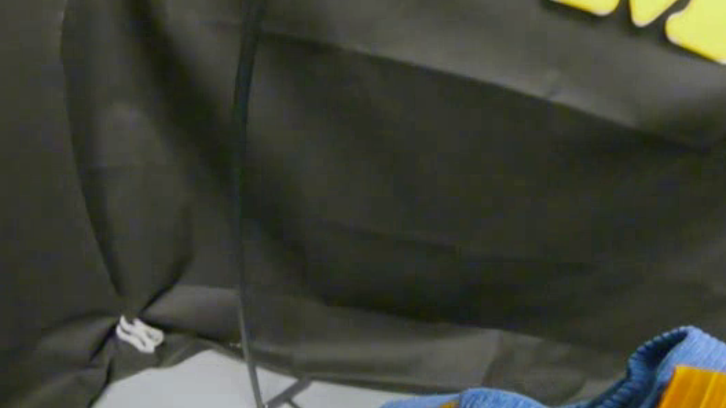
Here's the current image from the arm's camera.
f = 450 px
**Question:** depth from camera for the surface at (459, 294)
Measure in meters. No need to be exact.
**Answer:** It's 0.89 m away.

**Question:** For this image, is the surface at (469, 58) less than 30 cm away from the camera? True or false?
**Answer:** false

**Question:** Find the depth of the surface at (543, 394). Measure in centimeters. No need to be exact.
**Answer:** Approximately 95 cm.

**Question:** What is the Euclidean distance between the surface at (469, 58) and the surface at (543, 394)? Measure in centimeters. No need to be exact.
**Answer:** Estimated: 92 cm.

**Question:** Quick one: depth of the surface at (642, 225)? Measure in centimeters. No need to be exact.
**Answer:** The depth is 68 cm.

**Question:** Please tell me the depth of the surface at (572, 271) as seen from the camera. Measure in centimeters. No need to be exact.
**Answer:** About 79 cm.

